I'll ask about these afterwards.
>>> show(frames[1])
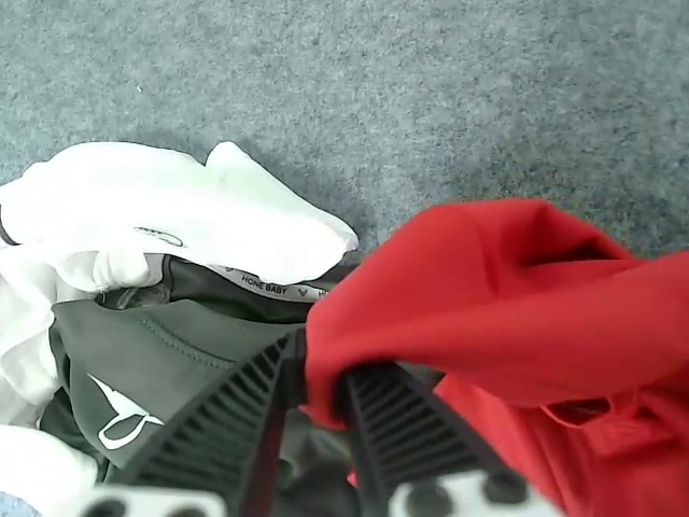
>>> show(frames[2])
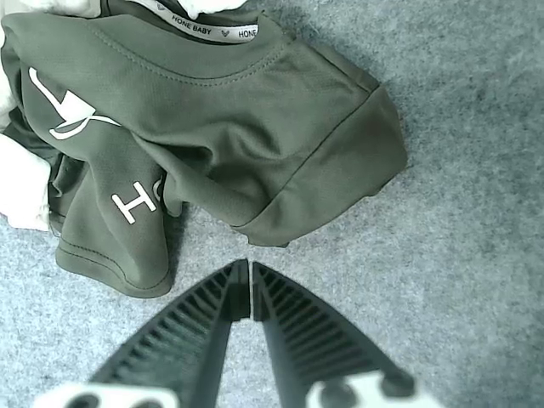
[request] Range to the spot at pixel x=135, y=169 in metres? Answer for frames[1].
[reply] 0.222m
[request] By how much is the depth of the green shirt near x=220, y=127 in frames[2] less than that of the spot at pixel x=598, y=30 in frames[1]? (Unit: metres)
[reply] 0.033m
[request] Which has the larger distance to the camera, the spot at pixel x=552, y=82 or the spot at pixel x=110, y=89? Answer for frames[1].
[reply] the spot at pixel x=110, y=89
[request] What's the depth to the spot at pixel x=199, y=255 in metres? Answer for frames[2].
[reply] 0.260m
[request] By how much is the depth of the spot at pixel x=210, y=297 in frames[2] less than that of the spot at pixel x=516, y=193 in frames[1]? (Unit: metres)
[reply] 0.127m
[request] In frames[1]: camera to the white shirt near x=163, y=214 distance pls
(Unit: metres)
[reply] 0.202m
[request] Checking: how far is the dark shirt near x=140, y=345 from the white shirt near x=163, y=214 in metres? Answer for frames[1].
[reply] 0.059m
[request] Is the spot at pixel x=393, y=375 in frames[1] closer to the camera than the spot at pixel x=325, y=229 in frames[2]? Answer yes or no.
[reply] yes
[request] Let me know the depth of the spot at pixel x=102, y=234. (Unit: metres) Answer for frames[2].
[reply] 0.247m
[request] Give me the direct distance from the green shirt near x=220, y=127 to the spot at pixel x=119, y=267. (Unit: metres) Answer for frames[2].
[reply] 0.120m
